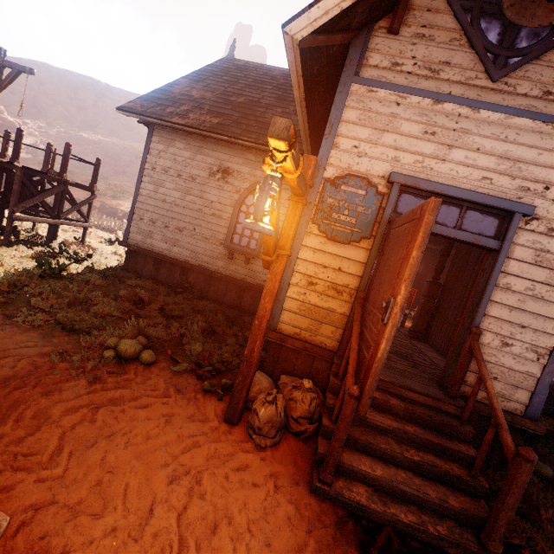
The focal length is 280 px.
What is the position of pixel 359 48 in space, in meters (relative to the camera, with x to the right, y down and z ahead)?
(1.21, -3.33, 4.04)

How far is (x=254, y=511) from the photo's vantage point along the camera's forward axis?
2.46 m

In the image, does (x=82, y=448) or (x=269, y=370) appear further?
(x=269, y=370)

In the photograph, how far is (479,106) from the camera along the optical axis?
3836 mm

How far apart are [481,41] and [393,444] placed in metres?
5.45

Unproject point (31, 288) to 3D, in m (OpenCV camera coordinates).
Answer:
(-5.02, 0.24, 5.67)

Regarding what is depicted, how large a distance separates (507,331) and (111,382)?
18.0ft

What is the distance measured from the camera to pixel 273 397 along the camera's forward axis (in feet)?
10.9

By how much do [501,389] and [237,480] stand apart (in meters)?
3.88

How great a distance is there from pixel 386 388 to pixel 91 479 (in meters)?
3.42

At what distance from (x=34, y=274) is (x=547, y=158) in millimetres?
9248

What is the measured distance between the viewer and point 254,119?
884 cm

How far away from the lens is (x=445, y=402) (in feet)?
12.1

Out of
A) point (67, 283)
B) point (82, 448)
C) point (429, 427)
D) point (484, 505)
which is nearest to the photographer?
point (82, 448)

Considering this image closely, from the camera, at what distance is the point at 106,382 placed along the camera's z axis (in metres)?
3.59

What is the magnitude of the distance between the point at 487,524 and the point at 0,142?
55.2 m

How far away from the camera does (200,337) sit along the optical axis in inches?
221

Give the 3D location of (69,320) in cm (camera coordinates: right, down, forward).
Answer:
(-358, 75, 478)

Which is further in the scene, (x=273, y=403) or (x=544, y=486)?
(x=544, y=486)

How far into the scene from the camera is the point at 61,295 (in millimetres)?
5496

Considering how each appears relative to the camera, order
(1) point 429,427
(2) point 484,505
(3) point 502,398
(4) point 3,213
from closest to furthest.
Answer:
(2) point 484,505 → (1) point 429,427 → (3) point 502,398 → (4) point 3,213

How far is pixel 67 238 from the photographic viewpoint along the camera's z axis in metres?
12.0

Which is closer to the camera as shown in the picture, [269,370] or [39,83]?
[269,370]
